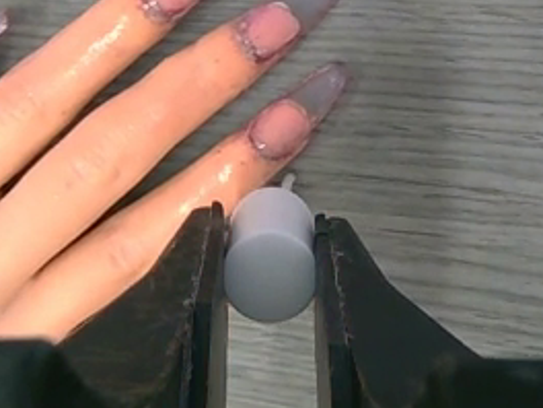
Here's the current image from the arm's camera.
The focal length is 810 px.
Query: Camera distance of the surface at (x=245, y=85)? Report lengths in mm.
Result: 166
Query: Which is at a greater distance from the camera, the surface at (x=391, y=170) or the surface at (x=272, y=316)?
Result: surface at (x=391, y=170)
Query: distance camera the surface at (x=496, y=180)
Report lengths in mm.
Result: 166
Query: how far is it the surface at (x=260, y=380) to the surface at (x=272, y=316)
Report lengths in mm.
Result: 66
